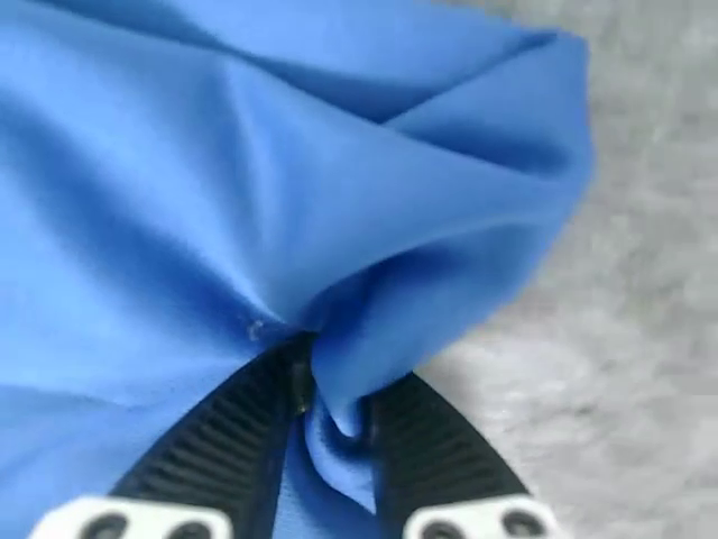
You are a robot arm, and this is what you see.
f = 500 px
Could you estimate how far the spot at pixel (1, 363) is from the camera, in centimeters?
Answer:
Maybe 12.2 centimeters.
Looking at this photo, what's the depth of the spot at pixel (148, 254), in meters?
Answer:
I'd say 0.112 meters.
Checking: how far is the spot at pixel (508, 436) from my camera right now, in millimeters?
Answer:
Its depth is about 135 millimeters.
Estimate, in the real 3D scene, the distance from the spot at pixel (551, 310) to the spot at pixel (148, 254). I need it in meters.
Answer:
I get 0.088 meters.
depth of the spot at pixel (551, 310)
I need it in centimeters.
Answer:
Estimated at 10.8 centimeters.
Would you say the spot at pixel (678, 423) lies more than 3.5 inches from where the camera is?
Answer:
Yep
